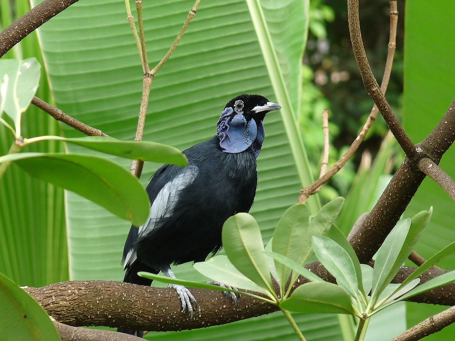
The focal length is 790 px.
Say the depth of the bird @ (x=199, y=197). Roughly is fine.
0.86m

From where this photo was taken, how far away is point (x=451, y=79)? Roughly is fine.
0.83m

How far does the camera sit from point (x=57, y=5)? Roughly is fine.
0.68m

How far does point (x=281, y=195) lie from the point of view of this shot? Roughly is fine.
0.95m

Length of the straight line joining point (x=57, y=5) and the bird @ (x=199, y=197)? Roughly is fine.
0.28m

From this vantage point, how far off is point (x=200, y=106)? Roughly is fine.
0.97m

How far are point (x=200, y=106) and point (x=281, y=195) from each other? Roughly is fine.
0.15m

